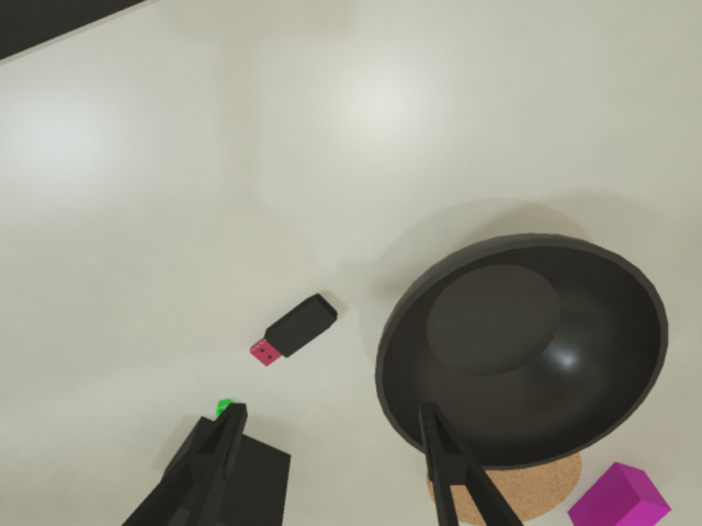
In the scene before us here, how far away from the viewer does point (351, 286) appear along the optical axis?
20.3 cm

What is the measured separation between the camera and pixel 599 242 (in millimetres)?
196

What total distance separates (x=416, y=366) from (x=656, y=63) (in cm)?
15.6

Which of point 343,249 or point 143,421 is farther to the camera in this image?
point 143,421

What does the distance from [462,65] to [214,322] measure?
156 millimetres

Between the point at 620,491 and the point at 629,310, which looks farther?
the point at 620,491

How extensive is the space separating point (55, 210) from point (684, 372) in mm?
312

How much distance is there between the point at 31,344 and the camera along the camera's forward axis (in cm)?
21.5

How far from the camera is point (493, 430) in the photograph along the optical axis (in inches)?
8.47

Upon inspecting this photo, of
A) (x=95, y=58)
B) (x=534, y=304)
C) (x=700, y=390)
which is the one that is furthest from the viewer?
(x=700, y=390)

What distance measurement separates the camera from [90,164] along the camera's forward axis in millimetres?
177

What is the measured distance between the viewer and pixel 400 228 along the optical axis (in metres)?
0.191

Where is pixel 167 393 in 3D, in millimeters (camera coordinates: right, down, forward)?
(-96, 69, 230)

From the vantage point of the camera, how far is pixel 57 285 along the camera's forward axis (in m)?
0.201

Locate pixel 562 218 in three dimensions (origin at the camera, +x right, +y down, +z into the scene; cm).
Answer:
(9.2, -1.9, 19.0)

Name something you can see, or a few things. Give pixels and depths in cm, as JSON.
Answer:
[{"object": "plug", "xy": [295, 330], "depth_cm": 20.3}, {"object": "bowl", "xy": [523, 347], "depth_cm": 21.5}, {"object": "block", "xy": [246, 484], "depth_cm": 22.0}]

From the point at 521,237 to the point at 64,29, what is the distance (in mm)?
903

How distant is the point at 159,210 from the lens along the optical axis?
0.610ft
